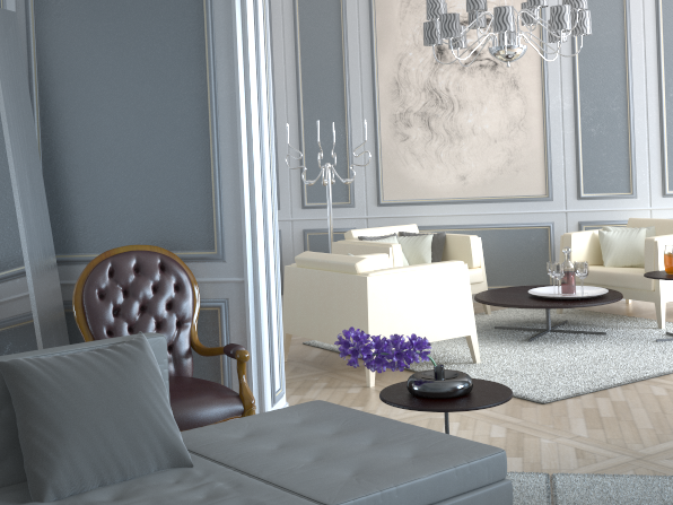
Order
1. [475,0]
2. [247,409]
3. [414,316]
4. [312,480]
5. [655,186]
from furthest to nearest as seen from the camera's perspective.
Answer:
[655,186] > [475,0] > [414,316] > [247,409] > [312,480]

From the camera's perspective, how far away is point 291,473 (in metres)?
2.52

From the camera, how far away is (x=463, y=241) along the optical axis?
271 inches

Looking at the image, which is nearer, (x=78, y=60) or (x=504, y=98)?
(x=78, y=60)

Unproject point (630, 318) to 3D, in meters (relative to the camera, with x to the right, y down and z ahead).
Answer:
(1.90, 0.42, 6.57)

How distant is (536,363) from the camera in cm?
533

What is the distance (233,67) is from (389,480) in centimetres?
207

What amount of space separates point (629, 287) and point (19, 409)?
4.65 m

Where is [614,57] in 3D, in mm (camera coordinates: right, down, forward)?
(2001, -1405, 7164)

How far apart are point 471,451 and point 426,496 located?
231 millimetres

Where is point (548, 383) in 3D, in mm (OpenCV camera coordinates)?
(1010, 621, 4870)

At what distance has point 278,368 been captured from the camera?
4.29m

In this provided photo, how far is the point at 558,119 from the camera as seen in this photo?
23.9ft

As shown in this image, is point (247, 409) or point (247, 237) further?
point (247, 237)

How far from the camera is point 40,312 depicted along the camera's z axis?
392 centimetres

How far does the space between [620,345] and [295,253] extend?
2852mm

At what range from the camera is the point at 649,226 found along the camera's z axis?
6.83m

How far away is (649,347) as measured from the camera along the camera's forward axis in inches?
220

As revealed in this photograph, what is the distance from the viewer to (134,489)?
7.99 feet

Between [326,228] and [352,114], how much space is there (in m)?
0.90

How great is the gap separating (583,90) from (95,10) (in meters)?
4.23

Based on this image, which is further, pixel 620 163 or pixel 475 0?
pixel 620 163

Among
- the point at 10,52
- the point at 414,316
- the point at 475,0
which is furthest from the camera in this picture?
the point at 475,0
